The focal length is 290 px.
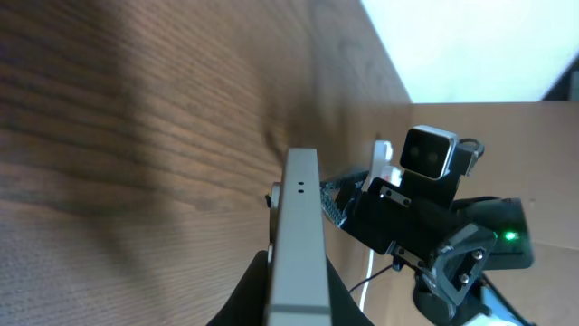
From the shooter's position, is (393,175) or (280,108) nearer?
(280,108)

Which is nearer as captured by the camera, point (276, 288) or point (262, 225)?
point (276, 288)

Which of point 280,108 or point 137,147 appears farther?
point 280,108

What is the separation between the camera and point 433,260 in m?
0.204

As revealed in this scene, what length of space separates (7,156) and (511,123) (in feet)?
3.636

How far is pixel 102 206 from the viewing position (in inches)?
6.68

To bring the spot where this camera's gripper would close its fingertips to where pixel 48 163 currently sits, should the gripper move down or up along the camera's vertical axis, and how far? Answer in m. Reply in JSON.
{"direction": "up", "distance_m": 0.034}

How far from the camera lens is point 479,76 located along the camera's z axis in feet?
2.488

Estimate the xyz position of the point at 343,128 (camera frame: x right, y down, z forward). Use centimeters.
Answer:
(8.5, -5.8, 48.9)

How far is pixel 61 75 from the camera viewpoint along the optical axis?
147mm

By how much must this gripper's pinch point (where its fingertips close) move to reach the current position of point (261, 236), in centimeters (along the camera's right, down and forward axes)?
(-3.2, 4.4, 21.8)

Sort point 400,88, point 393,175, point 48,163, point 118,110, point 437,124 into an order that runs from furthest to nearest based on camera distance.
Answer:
point 437,124, point 400,88, point 393,175, point 118,110, point 48,163

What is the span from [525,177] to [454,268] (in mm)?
835

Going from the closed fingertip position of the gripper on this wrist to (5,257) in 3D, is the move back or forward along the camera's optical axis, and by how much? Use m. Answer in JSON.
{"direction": "forward", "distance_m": 0.040}

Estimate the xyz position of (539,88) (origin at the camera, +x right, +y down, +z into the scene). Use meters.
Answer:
(0.662, -0.201, 0.778)

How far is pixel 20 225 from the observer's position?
0.138 meters

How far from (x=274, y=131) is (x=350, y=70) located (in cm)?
24.4

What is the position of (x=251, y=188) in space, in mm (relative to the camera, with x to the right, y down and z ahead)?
(-40, 25, 291)

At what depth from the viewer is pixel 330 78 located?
1.398ft

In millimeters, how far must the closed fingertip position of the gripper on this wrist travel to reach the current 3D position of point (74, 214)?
133

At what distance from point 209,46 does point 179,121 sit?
6.5 centimetres

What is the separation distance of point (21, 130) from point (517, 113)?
1.113 meters

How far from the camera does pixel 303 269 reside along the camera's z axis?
0.069m

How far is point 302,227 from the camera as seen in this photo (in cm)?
8.2

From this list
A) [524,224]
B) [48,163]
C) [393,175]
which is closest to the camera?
[48,163]

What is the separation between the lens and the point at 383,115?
0.707 meters

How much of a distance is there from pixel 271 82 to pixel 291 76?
41 millimetres
